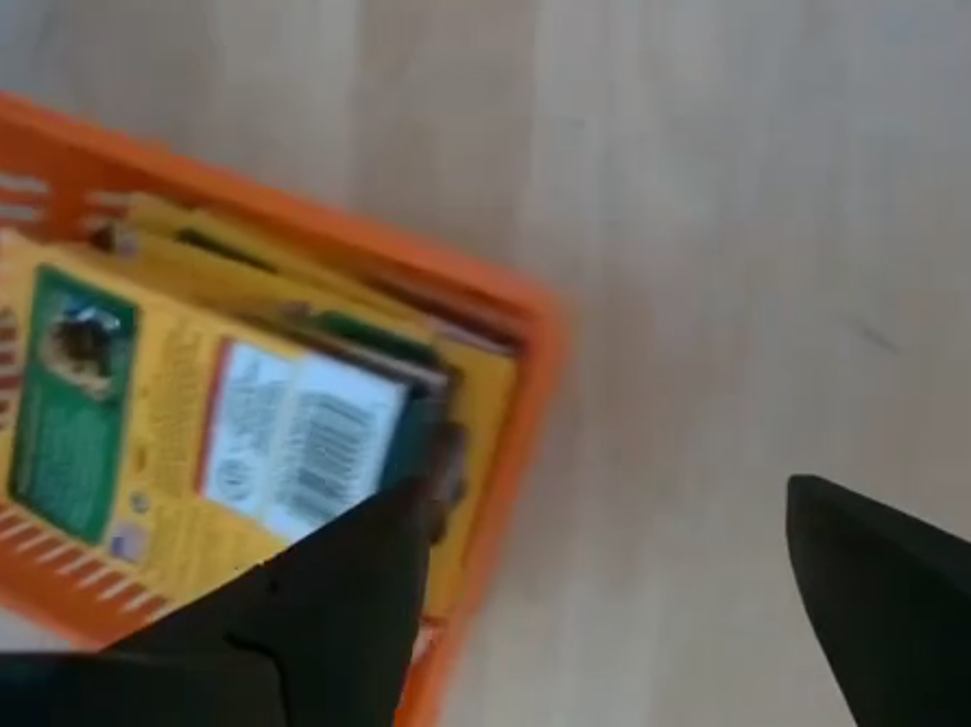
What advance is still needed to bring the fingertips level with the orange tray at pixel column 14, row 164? Around 8 centimeters.
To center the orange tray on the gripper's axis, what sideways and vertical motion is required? Left: 14 centimeters / up: 5 centimeters.
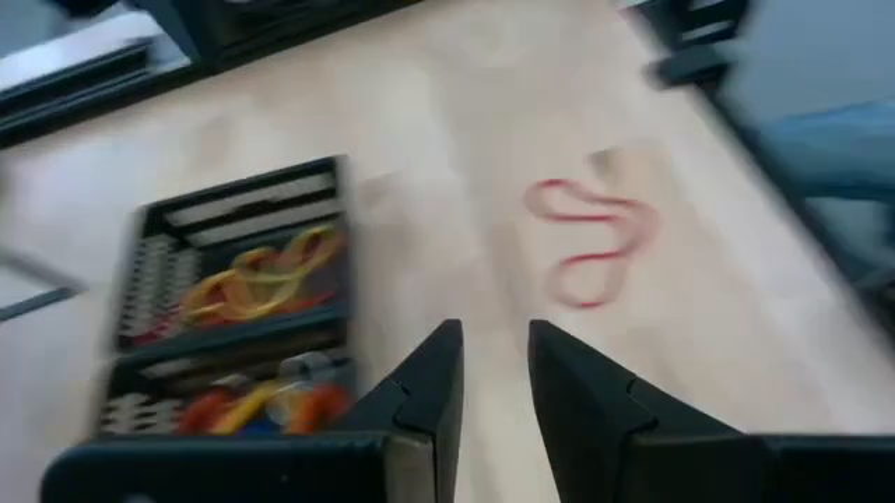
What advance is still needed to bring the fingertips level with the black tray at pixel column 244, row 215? Around 22 centimeters.
